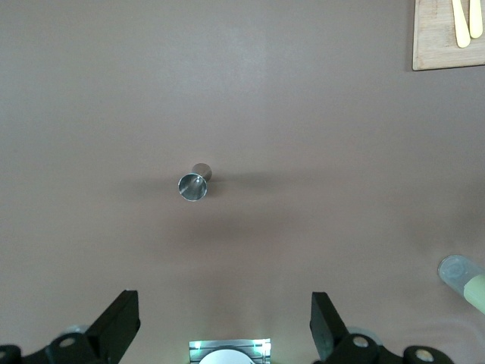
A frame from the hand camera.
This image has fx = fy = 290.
Query: Does the jigger lie on the left-hand or right-hand side of the gripper?
Result: left
Query: From this vantage point, how far off is the jigger in centimeters?
Result: 50
Query: Based on the hand-eye camera, up or down to aim at the jigger?
Result: up
